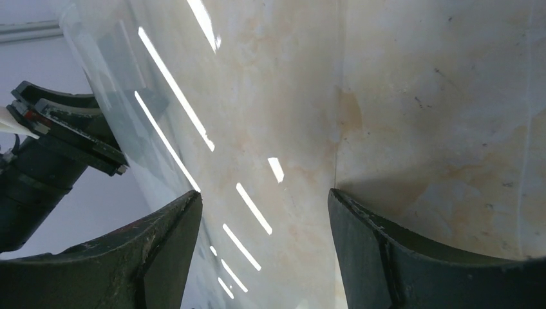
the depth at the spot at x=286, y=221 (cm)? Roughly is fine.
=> 21 cm.
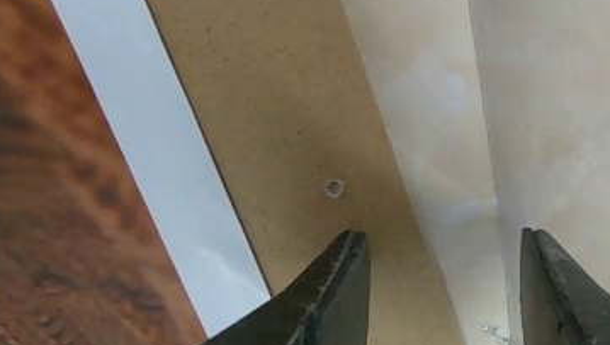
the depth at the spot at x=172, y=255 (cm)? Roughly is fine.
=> 16 cm.
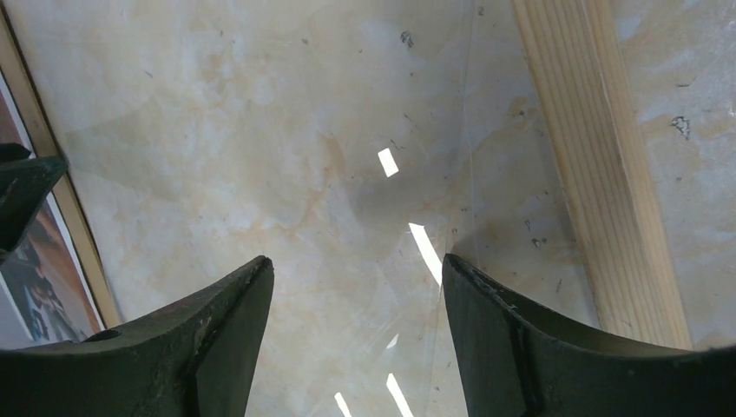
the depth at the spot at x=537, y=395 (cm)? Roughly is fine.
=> 7 cm.
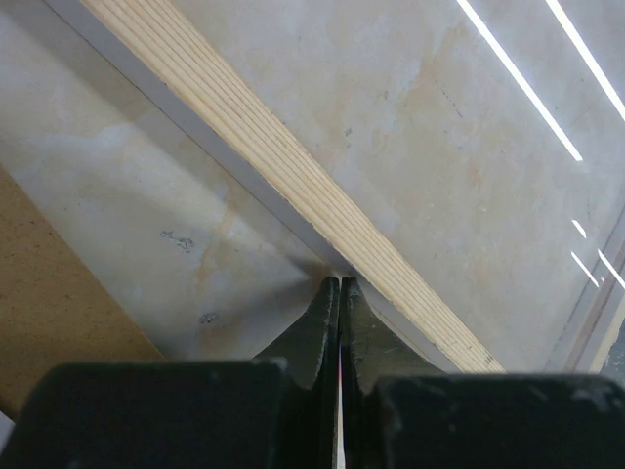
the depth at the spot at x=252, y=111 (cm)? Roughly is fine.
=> 12 cm.
